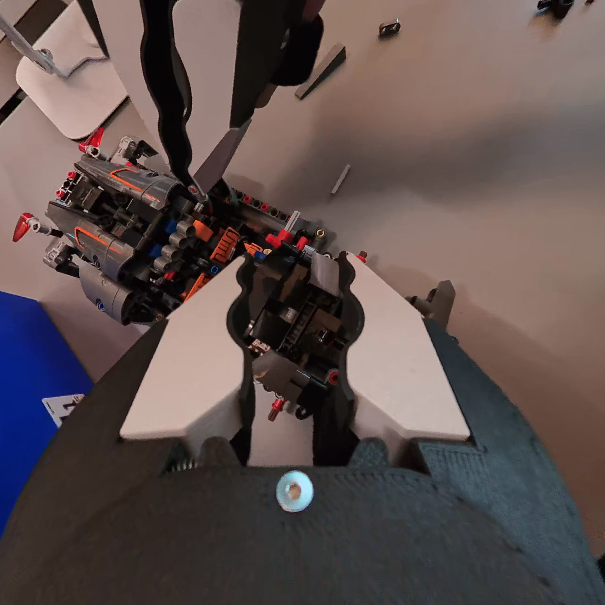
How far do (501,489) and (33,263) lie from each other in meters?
0.36

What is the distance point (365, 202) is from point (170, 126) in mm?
128

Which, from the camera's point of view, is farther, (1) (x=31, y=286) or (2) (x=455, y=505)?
(1) (x=31, y=286)

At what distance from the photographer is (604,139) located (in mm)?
175

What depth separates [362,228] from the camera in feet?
0.66

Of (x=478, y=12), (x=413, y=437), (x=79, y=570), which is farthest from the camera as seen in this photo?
(x=478, y=12)

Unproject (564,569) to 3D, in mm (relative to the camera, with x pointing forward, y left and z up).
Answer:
(47, -39, -40)

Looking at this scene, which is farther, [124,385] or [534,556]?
[124,385]

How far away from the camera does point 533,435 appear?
64 millimetres

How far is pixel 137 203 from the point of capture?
0.551ft

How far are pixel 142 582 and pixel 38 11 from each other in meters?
0.56

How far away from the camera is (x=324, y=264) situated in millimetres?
154

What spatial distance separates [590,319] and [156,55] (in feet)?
0.81

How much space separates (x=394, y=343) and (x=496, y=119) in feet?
0.65

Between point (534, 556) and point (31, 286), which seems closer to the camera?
point (534, 556)

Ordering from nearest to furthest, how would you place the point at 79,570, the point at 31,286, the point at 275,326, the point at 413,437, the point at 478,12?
the point at 79,570
the point at 413,437
the point at 275,326
the point at 478,12
the point at 31,286

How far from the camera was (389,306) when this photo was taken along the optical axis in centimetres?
9.9

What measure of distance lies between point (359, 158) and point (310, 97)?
71mm

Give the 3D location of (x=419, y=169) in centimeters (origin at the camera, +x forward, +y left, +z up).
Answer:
(19.7, -8.0, 9.1)

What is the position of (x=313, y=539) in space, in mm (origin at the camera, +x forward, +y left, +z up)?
(46, -2, -35)

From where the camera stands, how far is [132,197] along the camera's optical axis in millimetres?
174

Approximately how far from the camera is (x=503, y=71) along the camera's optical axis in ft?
0.64

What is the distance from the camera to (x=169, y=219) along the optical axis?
0.551ft
